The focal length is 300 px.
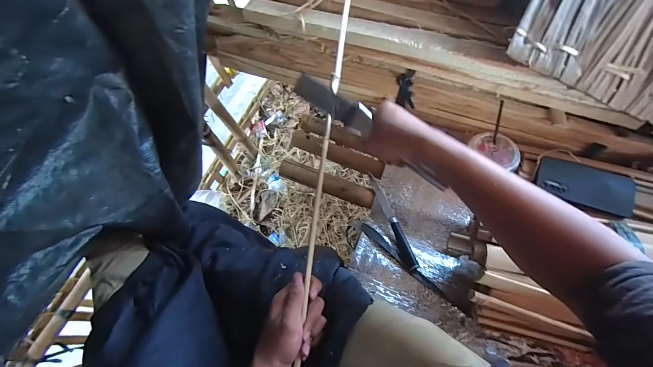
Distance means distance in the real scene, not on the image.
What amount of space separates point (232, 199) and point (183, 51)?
0.827 meters

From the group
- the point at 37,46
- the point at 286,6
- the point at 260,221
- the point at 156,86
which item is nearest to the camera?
the point at 37,46

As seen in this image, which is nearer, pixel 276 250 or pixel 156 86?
pixel 156 86

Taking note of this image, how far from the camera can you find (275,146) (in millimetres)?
1296

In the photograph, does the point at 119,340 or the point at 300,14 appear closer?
the point at 119,340

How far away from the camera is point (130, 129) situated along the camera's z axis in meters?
0.465

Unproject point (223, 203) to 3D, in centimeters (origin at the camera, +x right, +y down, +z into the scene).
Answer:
(-40.3, 7.6, 117.6)

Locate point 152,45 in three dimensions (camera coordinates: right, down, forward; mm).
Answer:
(-245, -195, 425)

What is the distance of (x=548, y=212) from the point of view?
31.3cm

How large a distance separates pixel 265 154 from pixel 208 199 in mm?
307

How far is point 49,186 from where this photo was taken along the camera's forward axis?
1.463 feet

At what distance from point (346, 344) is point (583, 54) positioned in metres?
0.588

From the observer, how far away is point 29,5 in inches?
11.57

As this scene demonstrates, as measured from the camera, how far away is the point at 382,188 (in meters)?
0.662

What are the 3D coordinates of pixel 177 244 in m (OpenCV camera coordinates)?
(-0.298, 0.122, 0.603)

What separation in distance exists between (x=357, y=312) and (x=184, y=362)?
239 millimetres

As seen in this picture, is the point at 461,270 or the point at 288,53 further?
the point at 288,53

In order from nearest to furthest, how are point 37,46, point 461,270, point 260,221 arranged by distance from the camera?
point 37,46
point 461,270
point 260,221

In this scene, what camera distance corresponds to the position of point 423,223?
64.0 cm

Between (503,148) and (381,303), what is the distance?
1.203 ft

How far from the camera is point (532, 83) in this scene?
0.583m

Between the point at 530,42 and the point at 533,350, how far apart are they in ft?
1.698

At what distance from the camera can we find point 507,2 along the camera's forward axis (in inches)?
23.85
